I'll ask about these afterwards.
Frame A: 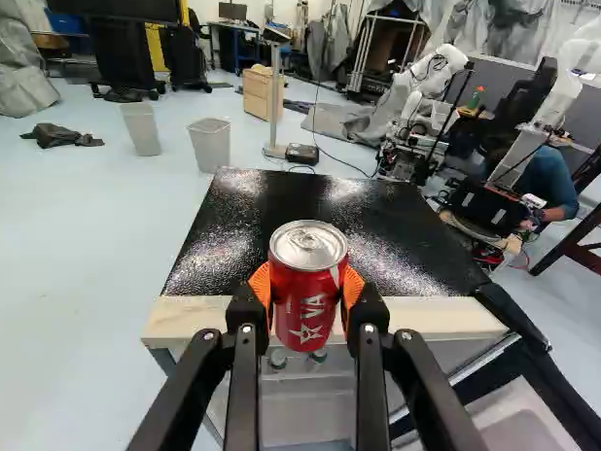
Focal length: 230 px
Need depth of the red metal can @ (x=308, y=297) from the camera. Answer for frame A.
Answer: 17 centimeters
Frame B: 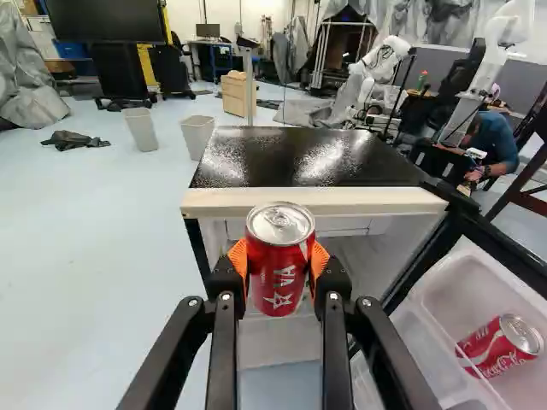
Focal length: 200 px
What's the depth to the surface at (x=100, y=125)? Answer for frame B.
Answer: 273 centimeters
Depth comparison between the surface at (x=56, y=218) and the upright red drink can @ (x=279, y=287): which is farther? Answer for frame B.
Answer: the surface at (x=56, y=218)
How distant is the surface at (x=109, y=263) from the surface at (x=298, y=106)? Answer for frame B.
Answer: 374 centimeters
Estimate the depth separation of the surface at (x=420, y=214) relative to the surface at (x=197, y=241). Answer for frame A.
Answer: 12 centimeters
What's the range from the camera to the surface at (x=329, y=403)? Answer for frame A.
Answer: 74 centimeters
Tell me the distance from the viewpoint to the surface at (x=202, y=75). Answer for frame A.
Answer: 412 centimeters
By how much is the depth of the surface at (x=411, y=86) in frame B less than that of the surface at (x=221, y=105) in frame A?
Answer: 88 centimeters
